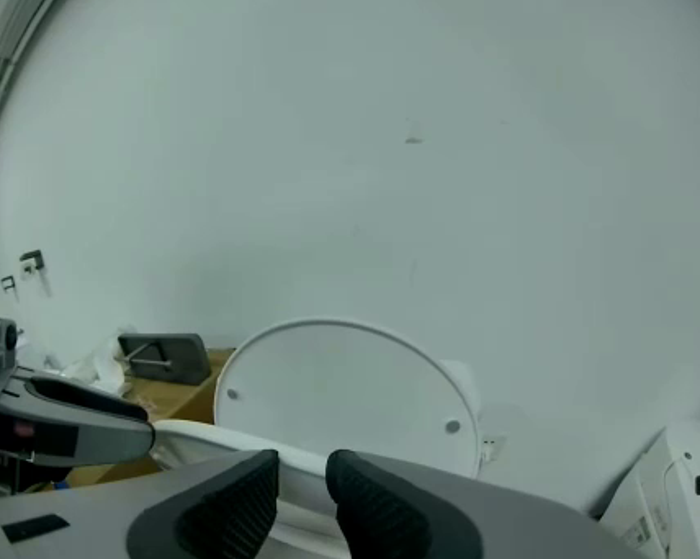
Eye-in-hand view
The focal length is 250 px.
Find the distance between the surface at x=427, y=245 and the surface at x=167, y=263. Measure in millimetres. Number only. 599
From where this photo was taken, how far away is the surface at x=478, y=299 in millimetres? Number only. 427
Estimate depth: the surface at x=136, y=394. Measure in millimetres. Number only. 361
Say the depth of the surface at x=77, y=293. Measure in millimetres. Number only. 630
Distance of the surface at x=94, y=360 from camera < 150 mm? (yes/no) No.
